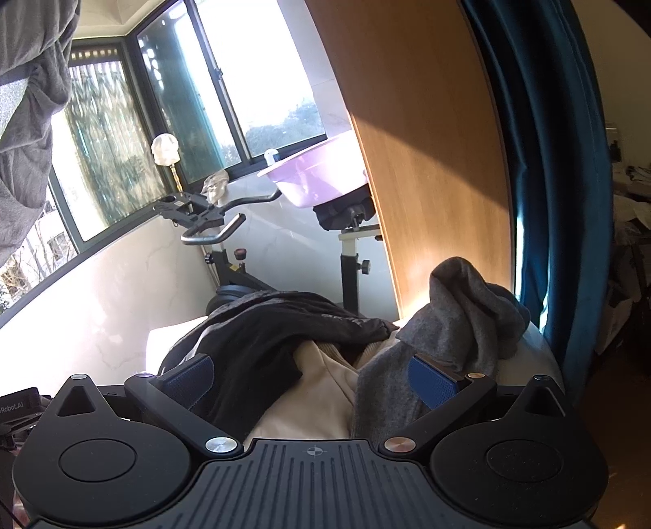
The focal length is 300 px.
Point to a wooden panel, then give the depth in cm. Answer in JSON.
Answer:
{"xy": [427, 142], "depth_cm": 54.0}

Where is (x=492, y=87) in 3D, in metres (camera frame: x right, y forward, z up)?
(0.358, 0.433, 0.389)

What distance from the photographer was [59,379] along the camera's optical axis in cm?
87.0

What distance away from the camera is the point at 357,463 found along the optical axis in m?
0.051

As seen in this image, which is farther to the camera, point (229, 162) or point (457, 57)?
point (229, 162)

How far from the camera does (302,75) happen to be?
1146 millimetres

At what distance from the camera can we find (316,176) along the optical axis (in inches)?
33.52

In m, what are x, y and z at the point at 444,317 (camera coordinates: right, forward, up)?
(0.198, 0.424, -0.051)

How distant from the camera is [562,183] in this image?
376mm

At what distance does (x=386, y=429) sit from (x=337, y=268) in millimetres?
1096

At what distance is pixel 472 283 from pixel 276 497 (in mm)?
477

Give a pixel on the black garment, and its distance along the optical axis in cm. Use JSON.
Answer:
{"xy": [260, 346], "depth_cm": 46.4}

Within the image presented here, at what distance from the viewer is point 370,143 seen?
581mm

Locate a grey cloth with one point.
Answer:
(29, 101)

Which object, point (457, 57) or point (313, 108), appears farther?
point (313, 108)

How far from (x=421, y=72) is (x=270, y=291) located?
22.33 inches

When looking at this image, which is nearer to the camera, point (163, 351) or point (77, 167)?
point (163, 351)

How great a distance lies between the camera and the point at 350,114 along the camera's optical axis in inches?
22.06

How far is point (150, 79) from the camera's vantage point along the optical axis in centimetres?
135.1

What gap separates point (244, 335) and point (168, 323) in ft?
3.603

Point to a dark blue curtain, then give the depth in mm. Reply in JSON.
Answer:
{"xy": [561, 203], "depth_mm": 393}
